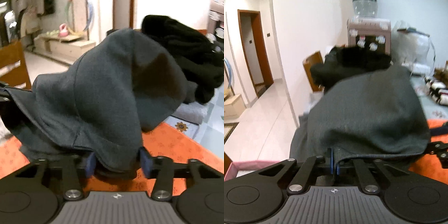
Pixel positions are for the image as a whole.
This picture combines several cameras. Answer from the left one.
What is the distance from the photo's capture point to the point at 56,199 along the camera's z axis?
1.97 inches

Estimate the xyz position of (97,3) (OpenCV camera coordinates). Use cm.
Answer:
(-26.1, -184.6, 209.4)

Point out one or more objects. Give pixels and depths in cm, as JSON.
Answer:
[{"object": "dark garment", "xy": [106, 91], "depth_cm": 13.6}]

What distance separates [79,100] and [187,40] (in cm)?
26.6

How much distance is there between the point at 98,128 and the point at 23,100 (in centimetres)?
10.4

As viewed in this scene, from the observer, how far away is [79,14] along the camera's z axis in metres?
2.50

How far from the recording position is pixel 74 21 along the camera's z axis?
2687mm

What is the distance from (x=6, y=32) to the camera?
320.4 centimetres

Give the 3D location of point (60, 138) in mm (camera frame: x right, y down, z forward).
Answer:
(-52, 27, 149)

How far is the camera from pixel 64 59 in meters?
2.75

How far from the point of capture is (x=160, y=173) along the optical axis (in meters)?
0.07

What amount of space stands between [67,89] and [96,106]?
0.03 m

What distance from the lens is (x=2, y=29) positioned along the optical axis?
307.5cm

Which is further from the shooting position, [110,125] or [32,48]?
[32,48]

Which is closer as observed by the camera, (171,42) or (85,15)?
(171,42)

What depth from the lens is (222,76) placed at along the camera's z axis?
28.0 cm

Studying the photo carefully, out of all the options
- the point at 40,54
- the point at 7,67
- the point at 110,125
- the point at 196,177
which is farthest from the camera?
the point at 40,54

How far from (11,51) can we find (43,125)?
2.156ft
